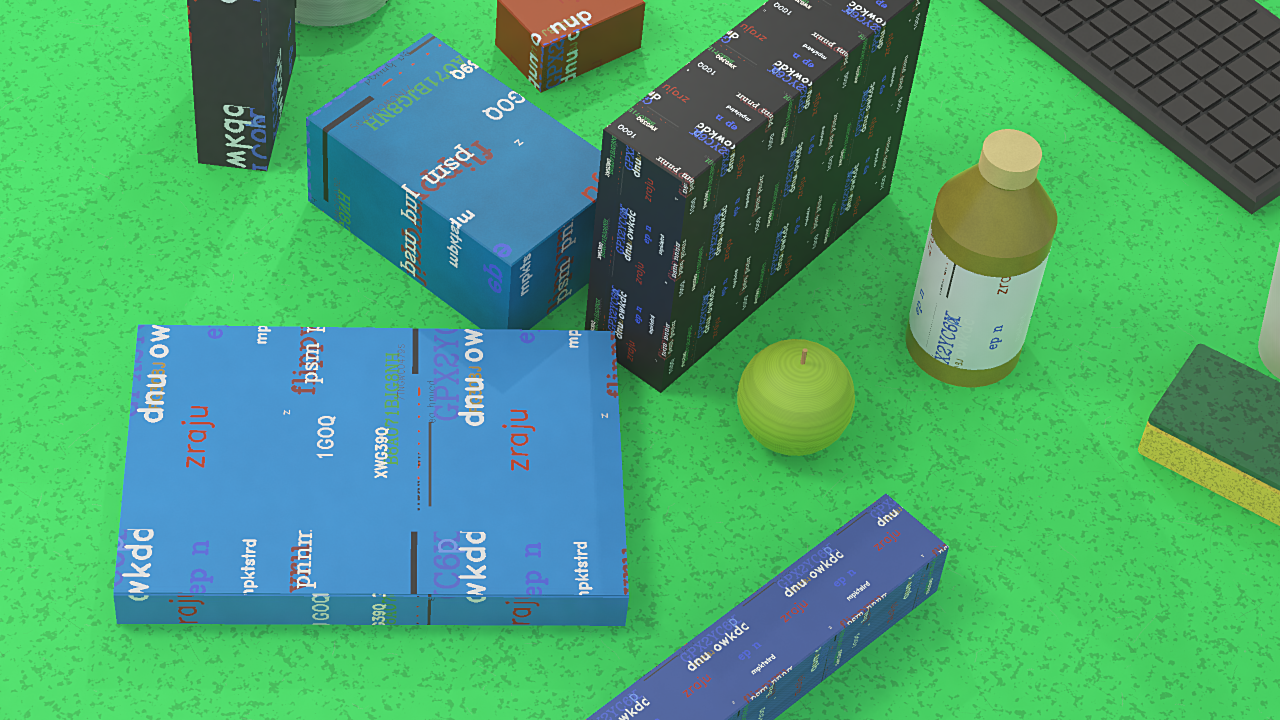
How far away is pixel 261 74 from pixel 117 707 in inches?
14.39

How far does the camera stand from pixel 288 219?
1.516 metres

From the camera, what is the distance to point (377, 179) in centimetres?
146.0

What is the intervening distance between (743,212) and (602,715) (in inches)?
11.13

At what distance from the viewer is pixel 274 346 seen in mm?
1425

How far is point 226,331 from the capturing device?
4.687 ft

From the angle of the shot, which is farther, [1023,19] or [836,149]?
[1023,19]

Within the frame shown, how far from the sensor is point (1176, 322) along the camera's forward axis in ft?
4.978

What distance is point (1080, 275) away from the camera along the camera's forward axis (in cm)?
153.4

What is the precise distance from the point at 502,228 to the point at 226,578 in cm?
24.1

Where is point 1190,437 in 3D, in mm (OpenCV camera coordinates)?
(286, 40, 1424)

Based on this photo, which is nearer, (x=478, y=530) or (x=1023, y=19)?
(x=478, y=530)

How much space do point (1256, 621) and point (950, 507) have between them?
16.5cm

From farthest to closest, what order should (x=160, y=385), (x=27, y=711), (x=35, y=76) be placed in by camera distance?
(x=35, y=76)
(x=160, y=385)
(x=27, y=711)

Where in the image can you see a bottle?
(982, 265)

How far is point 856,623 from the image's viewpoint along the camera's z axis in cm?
133.0

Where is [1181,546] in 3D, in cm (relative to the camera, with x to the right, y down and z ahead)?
(28.0, 9.6, 141.8)

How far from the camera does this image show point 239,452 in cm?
137.9
